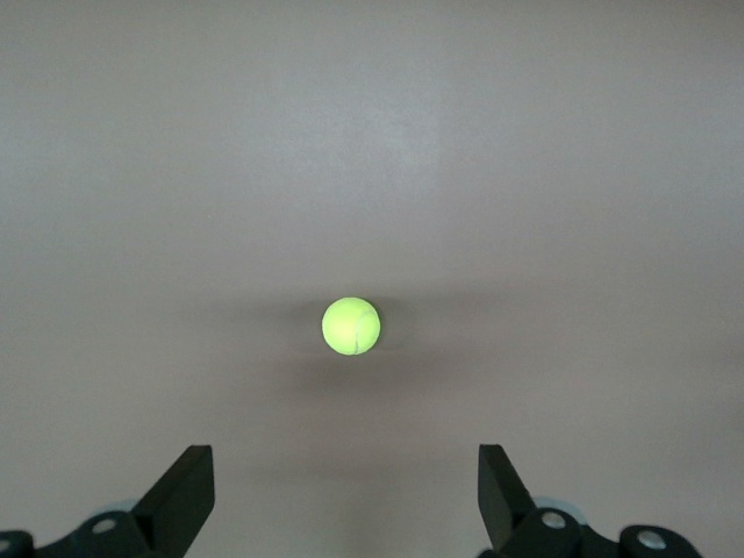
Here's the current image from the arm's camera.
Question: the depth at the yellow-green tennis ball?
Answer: 47cm

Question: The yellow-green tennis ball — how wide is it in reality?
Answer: 6cm

